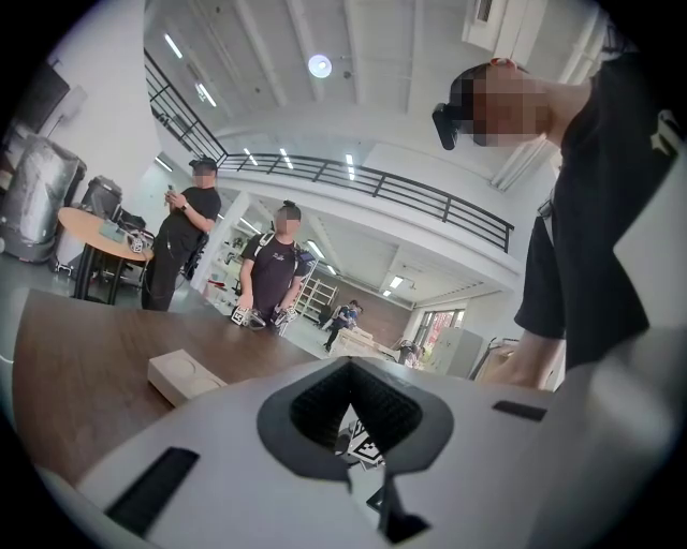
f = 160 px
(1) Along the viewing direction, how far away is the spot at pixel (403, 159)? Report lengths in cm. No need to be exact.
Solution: 294 cm
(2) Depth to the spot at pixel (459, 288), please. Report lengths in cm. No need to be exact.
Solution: 355 cm
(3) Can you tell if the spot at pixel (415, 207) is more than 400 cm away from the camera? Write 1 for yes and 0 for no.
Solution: 0
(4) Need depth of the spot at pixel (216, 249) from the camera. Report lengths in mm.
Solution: 2620 mm
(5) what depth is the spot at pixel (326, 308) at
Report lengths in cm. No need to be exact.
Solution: 530 cm
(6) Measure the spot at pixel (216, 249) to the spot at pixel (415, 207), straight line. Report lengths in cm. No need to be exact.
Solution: 375 cm
